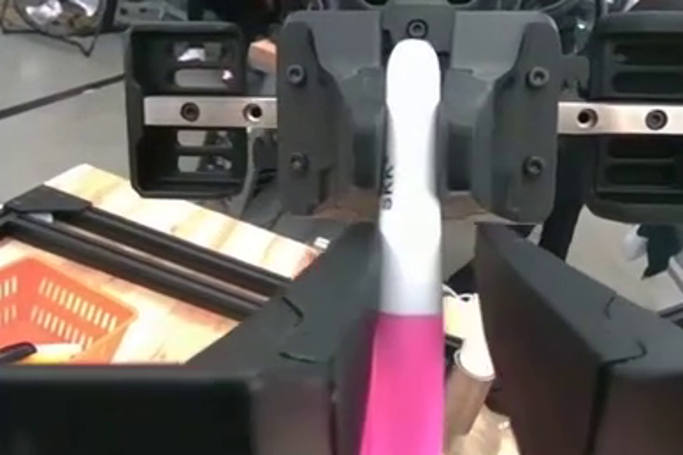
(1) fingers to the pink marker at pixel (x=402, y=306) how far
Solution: 0.013 m
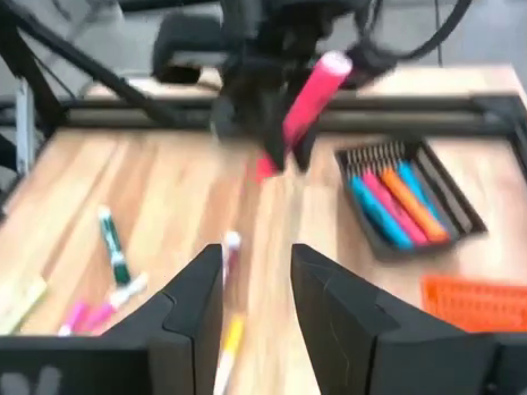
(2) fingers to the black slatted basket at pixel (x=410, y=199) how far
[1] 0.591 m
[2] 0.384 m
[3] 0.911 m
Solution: 2
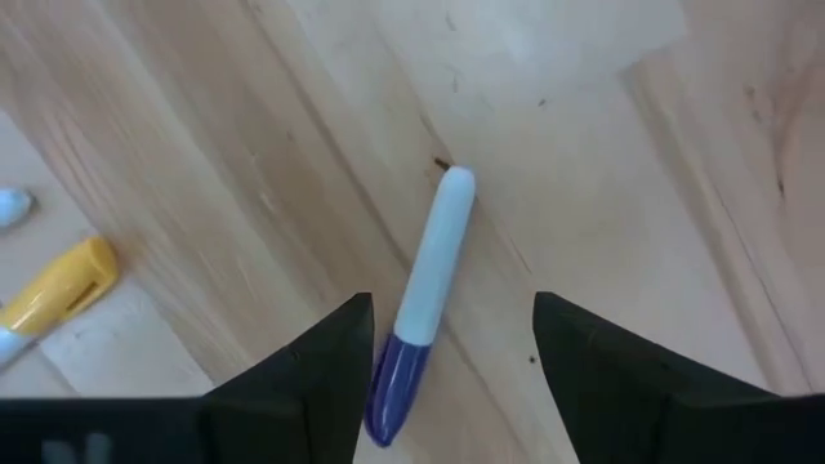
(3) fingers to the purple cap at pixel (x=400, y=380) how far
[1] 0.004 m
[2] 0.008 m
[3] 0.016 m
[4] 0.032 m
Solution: 4
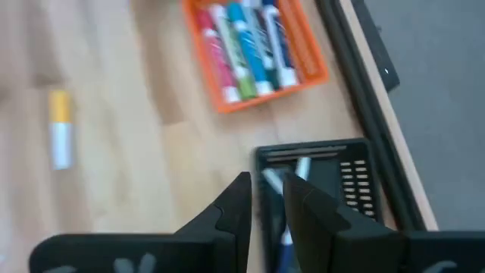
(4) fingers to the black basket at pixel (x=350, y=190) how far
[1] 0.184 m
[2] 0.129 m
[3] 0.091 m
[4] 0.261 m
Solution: 1
